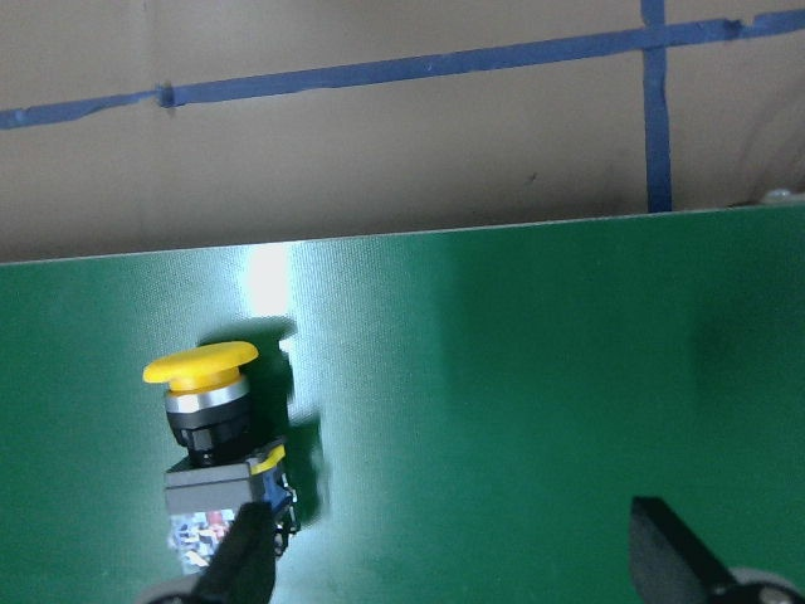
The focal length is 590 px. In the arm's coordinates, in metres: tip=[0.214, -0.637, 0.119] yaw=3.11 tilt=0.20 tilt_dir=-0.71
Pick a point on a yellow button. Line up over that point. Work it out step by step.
Yellow button: pixel (206, 436)
Going straight down, the gripper lands at: (461, 462)
Offset right in the picture ~ -0.090 m
Offset up in the picture ~ 0.012 m
Picture right, in the arm's axes = (cos(yaw), sin(yaw)) = (cos(3.11), sin(3.11)) = (-1.000, 0.032)
Picture up, in the arm's axes = (-sin(yaw), cos(yaw)) = (-0.032, -1.000)
Move = offset right * picture right + offset up * picture up = -0.090 * (-1.000, 0.032) + 0.012 * (-0.032, -1.000) = (0.090, -0.015) m
New position = tip + move = (0.214, -0.637) + (0.090, -0.015) = (0.304, -0.652) m
Length of the move = sqrt(0.090**2 + (-0.015)**2) = 0.091 m
Already lined up (within 0.02 m)? 0.091 >= 0.02, so no
